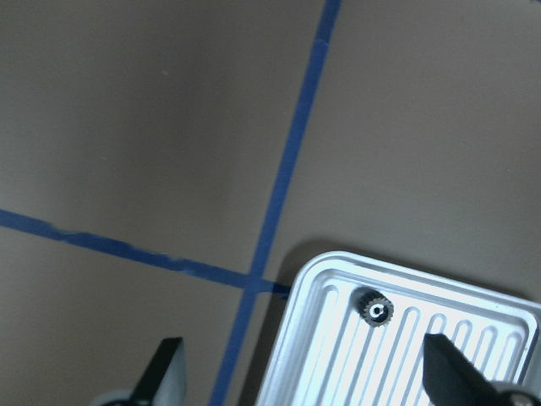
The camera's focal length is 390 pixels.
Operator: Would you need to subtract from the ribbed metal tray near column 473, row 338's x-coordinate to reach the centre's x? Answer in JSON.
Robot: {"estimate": "yes"}
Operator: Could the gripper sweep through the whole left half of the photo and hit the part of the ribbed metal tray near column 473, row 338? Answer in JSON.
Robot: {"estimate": "no"}
